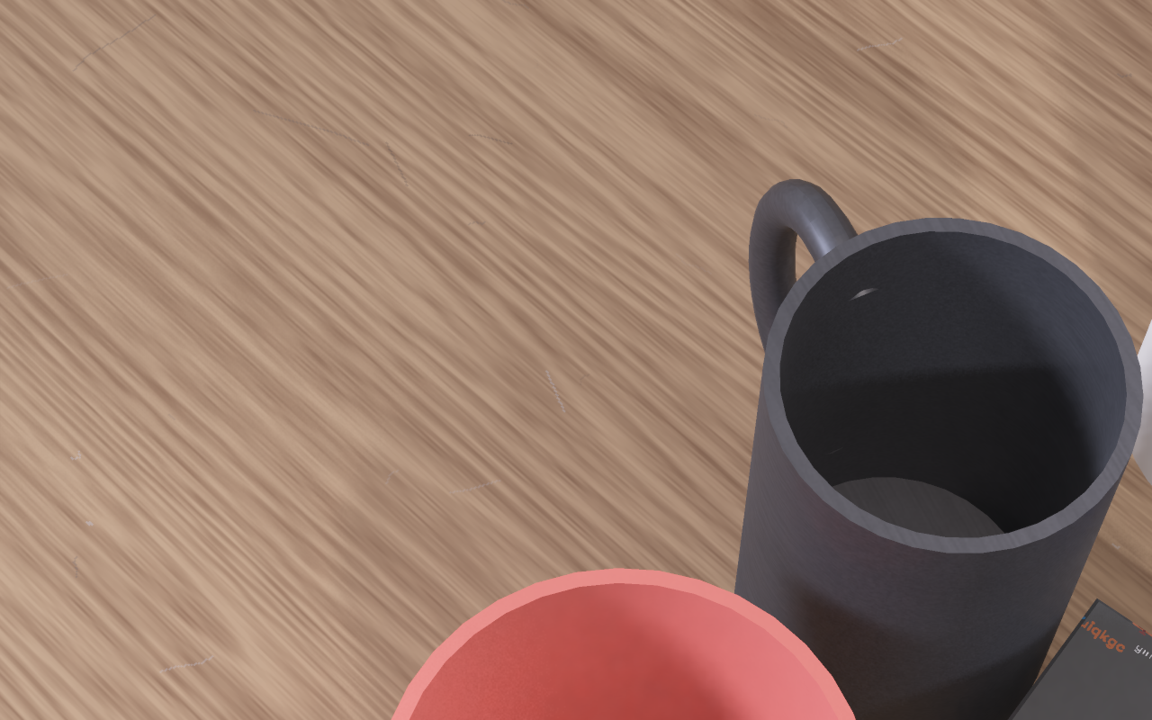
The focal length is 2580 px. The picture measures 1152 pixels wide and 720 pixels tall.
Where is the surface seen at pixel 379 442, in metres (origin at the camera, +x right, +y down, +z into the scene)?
(-0.045, 0.019, 0.588)

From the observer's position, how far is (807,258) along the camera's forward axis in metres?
0.61

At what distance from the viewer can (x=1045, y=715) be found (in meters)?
0.51

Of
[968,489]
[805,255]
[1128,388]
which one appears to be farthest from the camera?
[805,255]

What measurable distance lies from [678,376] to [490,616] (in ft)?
0.43

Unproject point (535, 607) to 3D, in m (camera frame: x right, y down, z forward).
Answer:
(-0.007, 0.046, 0.480)

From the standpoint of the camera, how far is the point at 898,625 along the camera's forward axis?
0.48 m

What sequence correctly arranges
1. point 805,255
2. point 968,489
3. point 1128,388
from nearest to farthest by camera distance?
point 1128,388, point 968,489, point 805,255

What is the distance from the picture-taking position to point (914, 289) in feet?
1.65

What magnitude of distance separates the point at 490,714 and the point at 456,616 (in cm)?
7.1

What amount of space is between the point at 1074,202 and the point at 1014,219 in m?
0.01

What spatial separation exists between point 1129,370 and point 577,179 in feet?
0.61

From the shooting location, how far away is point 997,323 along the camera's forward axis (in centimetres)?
50.8

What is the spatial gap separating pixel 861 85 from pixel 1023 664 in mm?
172

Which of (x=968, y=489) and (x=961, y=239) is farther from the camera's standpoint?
(x=968, y=489)

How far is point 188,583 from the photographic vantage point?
571 millimetres

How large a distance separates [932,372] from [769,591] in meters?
0.06

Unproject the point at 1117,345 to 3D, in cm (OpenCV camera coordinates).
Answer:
(9.9, -0.3, 47.2)

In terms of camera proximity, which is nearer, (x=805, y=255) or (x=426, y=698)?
(x=426, y=698)

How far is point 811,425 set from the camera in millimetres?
540

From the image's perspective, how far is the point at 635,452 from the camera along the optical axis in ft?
1.92

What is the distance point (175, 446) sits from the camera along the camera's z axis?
23.12 inches
